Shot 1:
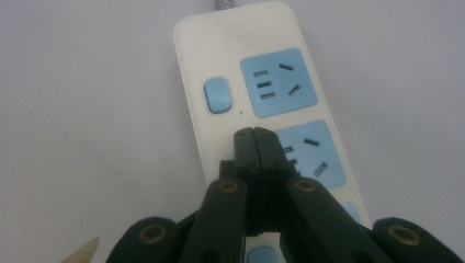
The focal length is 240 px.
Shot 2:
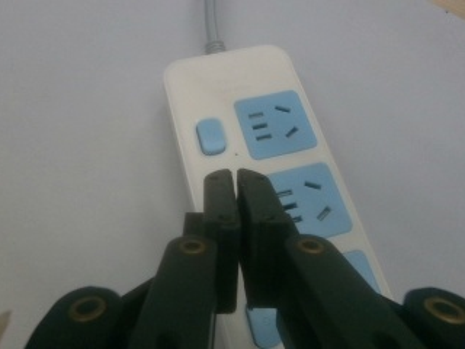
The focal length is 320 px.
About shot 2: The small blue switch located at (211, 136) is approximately 0.011m in width.
